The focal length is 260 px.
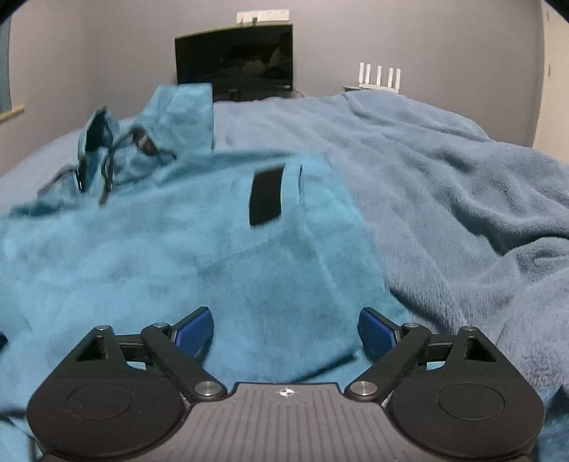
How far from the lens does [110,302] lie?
16.7cm

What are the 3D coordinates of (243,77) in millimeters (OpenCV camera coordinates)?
(-334, -1162, 1605)

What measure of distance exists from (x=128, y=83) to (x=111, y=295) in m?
2.40

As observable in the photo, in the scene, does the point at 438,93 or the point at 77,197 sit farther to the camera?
the point at 438,93

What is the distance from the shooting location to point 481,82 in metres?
1.49

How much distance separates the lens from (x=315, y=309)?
0.508 ft

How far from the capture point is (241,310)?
0.541ft

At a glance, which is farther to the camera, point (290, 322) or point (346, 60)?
point (346, 60)

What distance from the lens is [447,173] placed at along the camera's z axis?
12.41 inches

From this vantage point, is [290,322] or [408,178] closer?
[290,322]

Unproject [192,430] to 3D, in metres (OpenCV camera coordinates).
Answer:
(-0.019, 0.038, 0.039)

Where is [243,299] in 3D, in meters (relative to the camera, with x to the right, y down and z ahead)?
(-0.031, 0.041, 0.171)

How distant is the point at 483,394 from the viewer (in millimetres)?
40

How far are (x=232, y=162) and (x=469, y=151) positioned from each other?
36.9 centimetres

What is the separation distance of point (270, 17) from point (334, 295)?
6.897 feet

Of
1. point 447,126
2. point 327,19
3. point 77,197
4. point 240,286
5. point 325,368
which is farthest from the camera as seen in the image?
point 327,19

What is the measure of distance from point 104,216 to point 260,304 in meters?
0.24

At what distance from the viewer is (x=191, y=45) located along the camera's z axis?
1429mm

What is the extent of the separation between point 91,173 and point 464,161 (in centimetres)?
58.0

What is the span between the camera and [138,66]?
5.174ft

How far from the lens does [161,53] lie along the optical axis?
5.026 feet

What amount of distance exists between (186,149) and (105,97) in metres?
2.34

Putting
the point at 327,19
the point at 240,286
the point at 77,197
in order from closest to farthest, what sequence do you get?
the point at 240,286 → the point at 77,197 → the point at 327,19
